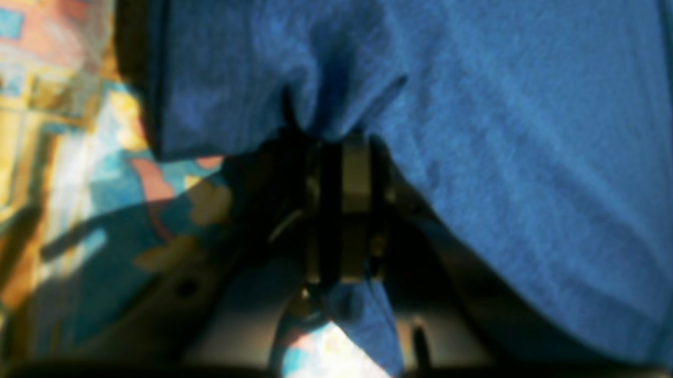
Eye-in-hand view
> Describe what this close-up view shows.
Plain blue cloth fills much of the view, gathered near the dark gripper in the middle. A colourful patterned surface shows on the left and along the bottom. The lower part of the picture is blurry and in shadow.
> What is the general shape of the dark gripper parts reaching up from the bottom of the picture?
Long and narrow
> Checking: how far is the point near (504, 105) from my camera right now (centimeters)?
Around 18.3 centimetres
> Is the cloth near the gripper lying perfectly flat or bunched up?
Bunched up
